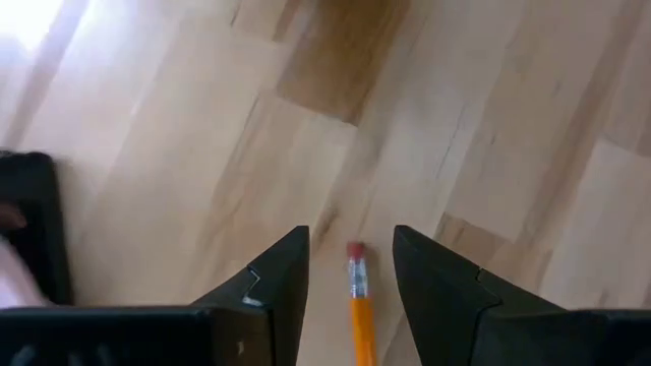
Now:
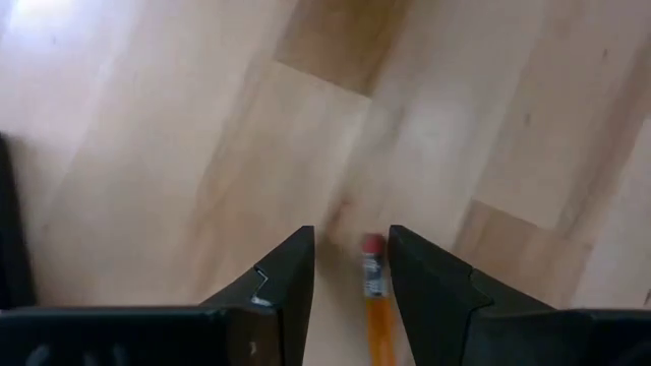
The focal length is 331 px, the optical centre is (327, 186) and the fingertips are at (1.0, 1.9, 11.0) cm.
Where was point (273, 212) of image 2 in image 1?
[273, 224]
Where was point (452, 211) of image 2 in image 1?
[427, 223]
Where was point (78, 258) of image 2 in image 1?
[110, 261]
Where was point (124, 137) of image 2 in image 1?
[150, 158]
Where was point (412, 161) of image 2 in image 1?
[392, 179]
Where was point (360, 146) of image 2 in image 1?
[347, 167]
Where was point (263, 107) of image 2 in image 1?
[266, 134]
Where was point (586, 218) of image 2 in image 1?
[547, 228]
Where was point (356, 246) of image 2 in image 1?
[343, 253]
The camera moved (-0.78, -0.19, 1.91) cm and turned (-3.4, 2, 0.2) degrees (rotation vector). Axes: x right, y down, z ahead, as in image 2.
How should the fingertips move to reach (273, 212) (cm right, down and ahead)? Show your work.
In image 1: (273, 224)
Lens distortion: small
Corrected for the turn = (273, 224) rotated by (3.4, -2, -0.2) degrees = (261, 205)
Shift in x = 261 − 273 = -12 px
Pixels from centre = 261 − 327 = -66 px
Depth = (focal length × move right − pixels from centre × move ahead) / shift = (331 × (-0.78) − (-66) × 1.91) / (-12) = (-258.18 − (-126.06)) / (-12) = -132.12 / (-12) = 11.0 cm
Right of the camera = (x − centre x) × depth / focal length = (273 − 327) × 11.0 / 331 = -1.8 cm
Down from the camera = (y − centre y) × depth / focal length = (212 − 186) × 11.0 / 331 = 0.9 cm
From the fingertips = (right, down, depth) − fingertips = (-1.8, 0.9, 11.0) − (1.0, 1.9, 11.0) = (-2.8, -1.0, 0.0) cm
Between the fingers? maybe
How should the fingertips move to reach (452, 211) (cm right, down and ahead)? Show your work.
In image 1: (427, 223)
Lens distortion: small
Corrected for the turn = (427, 223) rotated by (3.4, -2, -0.2) degrees = (414, 203)
Shift in x = 414 − 452 = -38 px
Pixels from centre = 414 − 327 = 87 px
Depth = (focal length × move right − pixels from centre × move ahead) / shift = (331 × (-0.78) − 87 × 1.91) / (-38) = (-258.18 − 166.17) / (-38) = -424.35 / (-38) = 11.2 cm
Right of the camera = (x − centre x) × depth / focal length = (452 − 327) × 11.2 / 331 = 4.2 cm
Down from the camera = (y − centre y) × depth / focal length = (211 − 186) × 11.2 / 331 = 0.8 cm
From the fingertips = (right, down, depth) − fingertips = (4.2, 0.8, 11.2) − (1.0, 1.9, 11.0) = (3.2, -1.1, 0.2) cm
Between the fingers? maybe
